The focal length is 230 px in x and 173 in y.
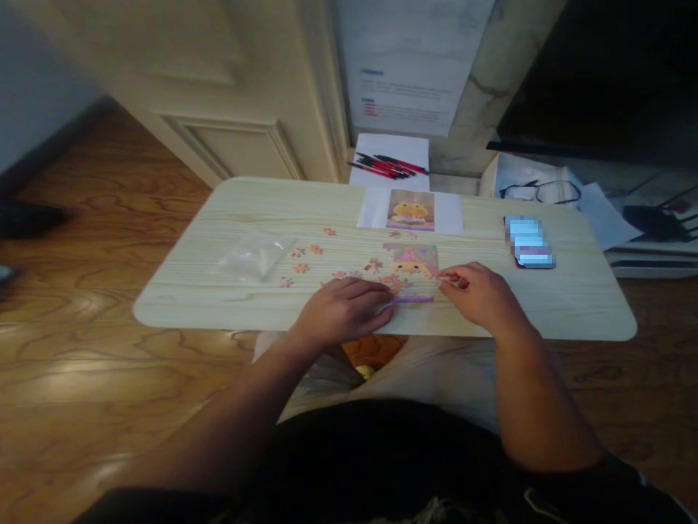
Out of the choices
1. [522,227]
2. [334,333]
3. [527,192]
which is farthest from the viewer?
[527,192]

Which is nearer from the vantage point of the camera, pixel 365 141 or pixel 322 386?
pixel 322 386

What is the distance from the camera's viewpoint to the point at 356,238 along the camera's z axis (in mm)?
436

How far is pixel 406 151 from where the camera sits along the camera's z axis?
2.101 feet

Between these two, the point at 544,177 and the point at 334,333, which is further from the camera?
the point at 544,177

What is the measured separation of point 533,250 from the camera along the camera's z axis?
1.172 feet

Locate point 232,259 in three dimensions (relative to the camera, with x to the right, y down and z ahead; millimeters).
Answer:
(-178, -4, 432)

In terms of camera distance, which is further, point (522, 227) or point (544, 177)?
point (544, 177)

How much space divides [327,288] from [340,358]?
281mm

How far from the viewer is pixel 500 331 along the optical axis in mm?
238

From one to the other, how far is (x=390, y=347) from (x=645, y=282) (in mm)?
1494

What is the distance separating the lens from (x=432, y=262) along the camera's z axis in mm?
393

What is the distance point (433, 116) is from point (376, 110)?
164 millimetres

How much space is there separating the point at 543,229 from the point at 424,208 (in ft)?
0.845

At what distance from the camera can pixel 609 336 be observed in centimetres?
28.1

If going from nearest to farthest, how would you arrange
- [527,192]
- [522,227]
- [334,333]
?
[334,333] → [522,227] → [527,192]

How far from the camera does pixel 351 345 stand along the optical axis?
40.53 inches

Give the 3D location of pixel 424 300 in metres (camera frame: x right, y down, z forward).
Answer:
(0.121, 0.084, 0.359)

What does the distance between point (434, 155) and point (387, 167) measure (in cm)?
25.9

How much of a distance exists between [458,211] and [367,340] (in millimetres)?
821

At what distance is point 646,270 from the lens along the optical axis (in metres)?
0.766

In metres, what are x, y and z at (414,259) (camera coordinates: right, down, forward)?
(0.116, -0.007, 0.401)

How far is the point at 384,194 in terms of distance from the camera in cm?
55.5
